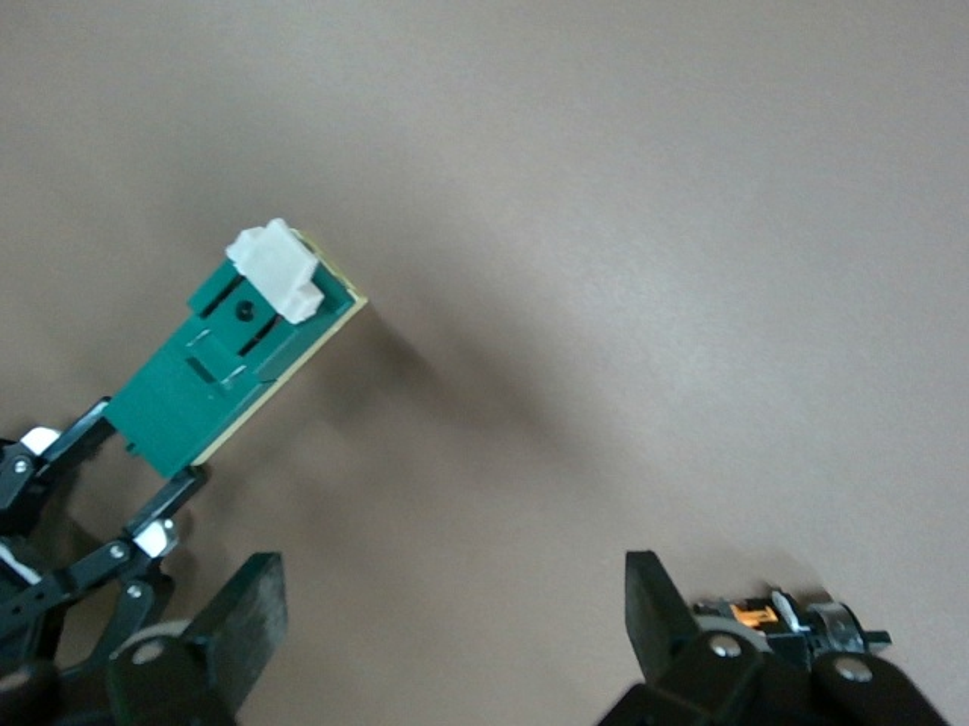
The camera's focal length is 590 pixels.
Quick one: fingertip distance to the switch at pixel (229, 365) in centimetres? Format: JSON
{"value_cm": 14.5}

